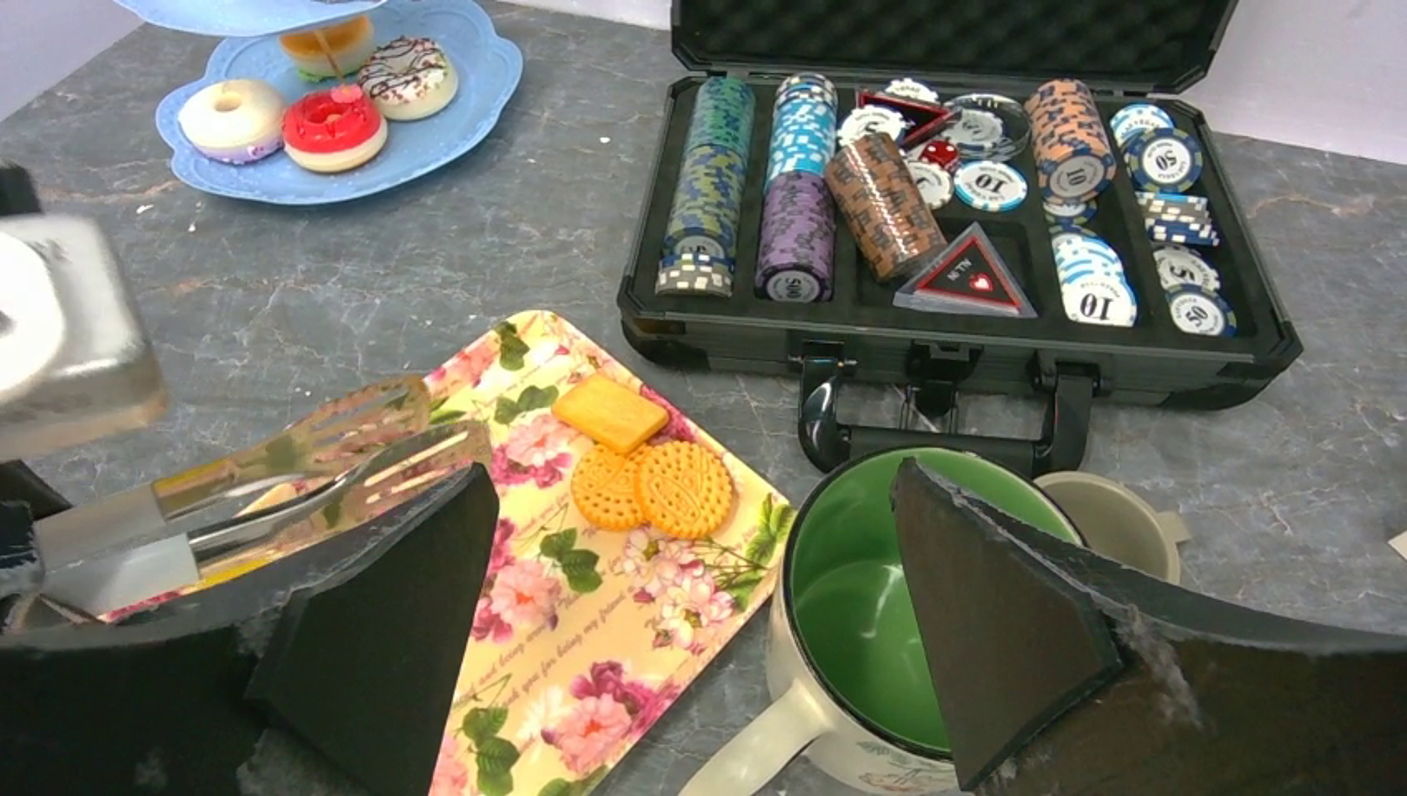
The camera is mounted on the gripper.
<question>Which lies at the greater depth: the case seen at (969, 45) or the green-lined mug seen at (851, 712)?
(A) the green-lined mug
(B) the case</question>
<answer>B</answer>
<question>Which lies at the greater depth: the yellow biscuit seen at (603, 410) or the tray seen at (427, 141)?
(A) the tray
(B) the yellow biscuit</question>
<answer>A</answer>
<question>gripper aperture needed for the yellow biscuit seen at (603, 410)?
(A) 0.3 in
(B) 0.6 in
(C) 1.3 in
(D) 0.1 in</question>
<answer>C</answer>
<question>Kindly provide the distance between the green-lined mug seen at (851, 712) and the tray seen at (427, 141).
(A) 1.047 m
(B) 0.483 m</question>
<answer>B</answer>
